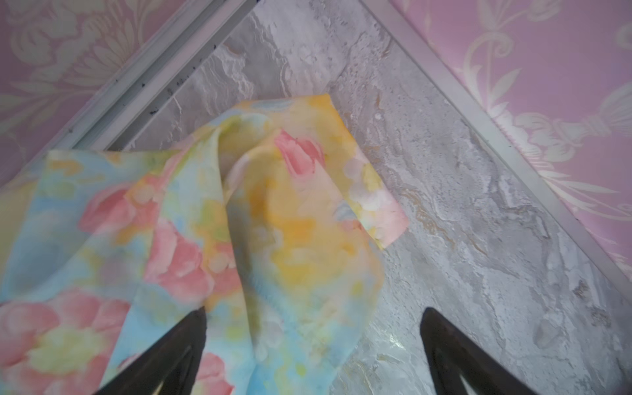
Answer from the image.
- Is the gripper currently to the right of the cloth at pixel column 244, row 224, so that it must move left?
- Yep
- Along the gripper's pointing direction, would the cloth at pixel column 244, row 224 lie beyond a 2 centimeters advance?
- Yep
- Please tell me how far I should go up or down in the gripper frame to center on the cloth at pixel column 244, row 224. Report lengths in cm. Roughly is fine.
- 2 centimeters up.
